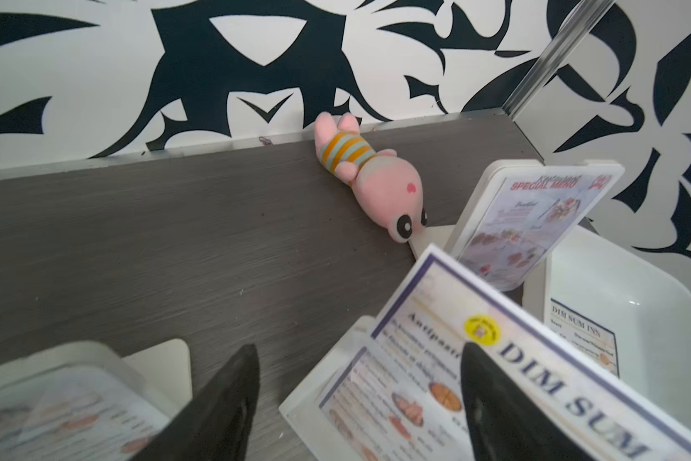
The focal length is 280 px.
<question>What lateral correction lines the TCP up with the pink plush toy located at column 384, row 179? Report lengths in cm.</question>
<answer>For the pink plush toy located at column 384, row 179: 4.1 cm right.</answer>
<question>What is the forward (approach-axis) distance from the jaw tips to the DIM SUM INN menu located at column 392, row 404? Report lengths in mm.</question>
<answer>Approximately 33 mm.</answer>
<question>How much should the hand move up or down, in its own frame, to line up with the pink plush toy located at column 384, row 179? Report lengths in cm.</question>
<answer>In the gripper's own frame, the vertical correction needed to align with the pink plush toy located at column 384, row 179 is 5.5 cm down.</answer>
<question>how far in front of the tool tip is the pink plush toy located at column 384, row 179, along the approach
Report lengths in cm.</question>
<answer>About 28.4 cm.</answer>
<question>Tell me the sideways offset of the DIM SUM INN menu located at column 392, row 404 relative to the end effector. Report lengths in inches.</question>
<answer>I'd say 0.9 in right.</answer>
